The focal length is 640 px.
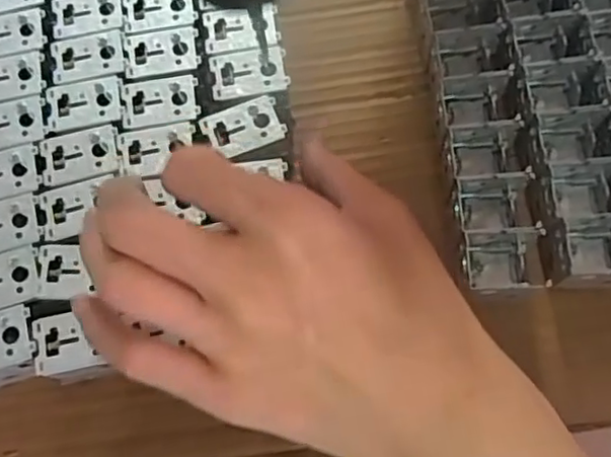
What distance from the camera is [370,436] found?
19.7cm

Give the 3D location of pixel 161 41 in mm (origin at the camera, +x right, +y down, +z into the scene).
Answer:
(-63, -83, 283)

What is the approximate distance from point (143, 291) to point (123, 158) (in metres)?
0.086

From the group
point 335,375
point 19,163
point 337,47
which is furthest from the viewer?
point 337,47

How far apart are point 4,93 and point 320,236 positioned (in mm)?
171

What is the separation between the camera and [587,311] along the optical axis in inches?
10.55

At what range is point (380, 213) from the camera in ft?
0.736

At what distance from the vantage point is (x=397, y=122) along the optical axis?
0.298 m

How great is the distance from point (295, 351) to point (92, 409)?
0.388 feet

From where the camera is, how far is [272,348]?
19.6 centimetres

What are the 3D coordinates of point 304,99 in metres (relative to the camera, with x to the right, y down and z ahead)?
(0.000, -0.061, 0.305)

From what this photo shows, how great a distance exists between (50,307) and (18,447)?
6.2cm

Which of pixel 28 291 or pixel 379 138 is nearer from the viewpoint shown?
pixel 28 291

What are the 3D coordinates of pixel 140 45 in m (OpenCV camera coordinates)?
(-0.073, -0.081, 0.284)

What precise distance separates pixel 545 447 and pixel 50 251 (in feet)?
0.635

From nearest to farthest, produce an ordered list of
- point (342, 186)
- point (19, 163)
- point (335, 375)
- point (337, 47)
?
point (335, 375) → point (342, 186) → point (19, 163) → point (337, 47)

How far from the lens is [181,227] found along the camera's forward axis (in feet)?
0.657

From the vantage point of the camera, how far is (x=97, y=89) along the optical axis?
27.8 centimetres

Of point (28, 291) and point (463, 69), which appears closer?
point (28, 291)

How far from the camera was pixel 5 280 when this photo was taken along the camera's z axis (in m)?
0.254

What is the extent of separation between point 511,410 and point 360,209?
8.2 centimetres

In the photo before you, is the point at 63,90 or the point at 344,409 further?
the point at 63,90

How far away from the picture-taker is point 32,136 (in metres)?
0.273
